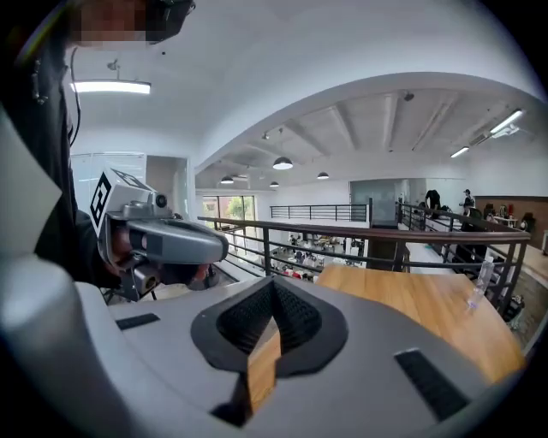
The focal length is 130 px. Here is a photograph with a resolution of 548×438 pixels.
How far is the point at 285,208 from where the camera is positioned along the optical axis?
7266 millimetres

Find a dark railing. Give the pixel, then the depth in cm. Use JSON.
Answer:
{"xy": [360, 232], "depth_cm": 82.5}

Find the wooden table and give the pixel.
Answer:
(412, 299)

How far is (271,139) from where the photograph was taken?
3.85m

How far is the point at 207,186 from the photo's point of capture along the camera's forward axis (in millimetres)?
5036

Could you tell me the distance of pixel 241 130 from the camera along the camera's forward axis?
4.615ft

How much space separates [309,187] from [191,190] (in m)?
5.26

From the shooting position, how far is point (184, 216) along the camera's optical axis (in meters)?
2.65

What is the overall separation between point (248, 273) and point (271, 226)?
105.7 cm

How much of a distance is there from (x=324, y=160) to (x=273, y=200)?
3.71 metres

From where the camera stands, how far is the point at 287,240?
8250 mm

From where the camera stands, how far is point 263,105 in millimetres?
1144

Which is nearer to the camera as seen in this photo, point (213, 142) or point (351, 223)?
point (213, 142)

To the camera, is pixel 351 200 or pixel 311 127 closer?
pixel 311 127

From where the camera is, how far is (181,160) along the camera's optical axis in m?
2.34

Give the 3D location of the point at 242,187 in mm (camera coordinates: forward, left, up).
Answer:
(6073, 1511, 1370)

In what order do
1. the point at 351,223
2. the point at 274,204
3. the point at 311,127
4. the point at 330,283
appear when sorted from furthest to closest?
the point at 274,204 > the point at 351,223 > the point at 311,127 > the point at 330,283

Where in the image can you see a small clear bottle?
(483,278)

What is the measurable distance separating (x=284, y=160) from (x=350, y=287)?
286.4 centimetres

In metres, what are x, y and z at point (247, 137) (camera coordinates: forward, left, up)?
(1.501, 0.337, 1.018)
